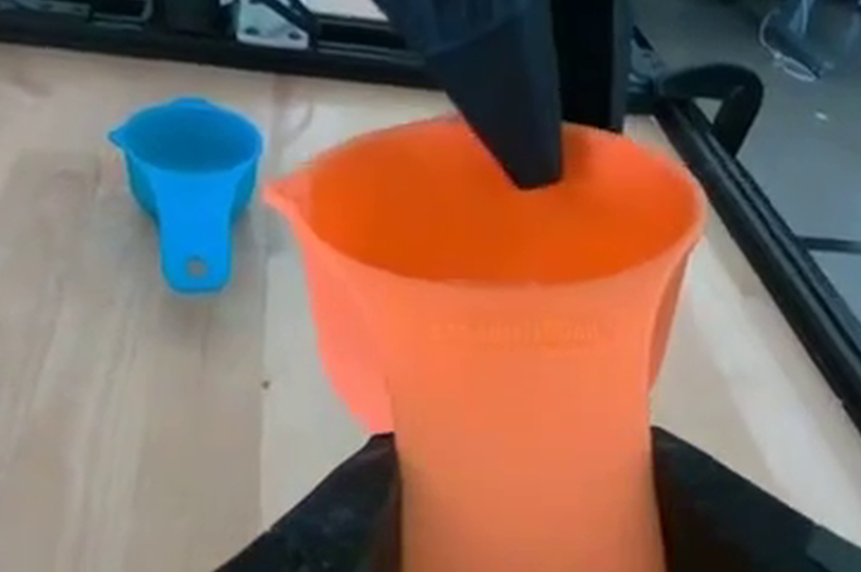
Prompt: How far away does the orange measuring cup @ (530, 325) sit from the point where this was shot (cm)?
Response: about 10.0 cm

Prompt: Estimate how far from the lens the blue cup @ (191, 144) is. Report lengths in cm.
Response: about 41.8 cm

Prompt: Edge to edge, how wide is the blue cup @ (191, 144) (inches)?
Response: about 2.3 in

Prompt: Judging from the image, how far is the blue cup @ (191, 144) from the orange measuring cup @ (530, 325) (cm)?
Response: about 36.3 cm

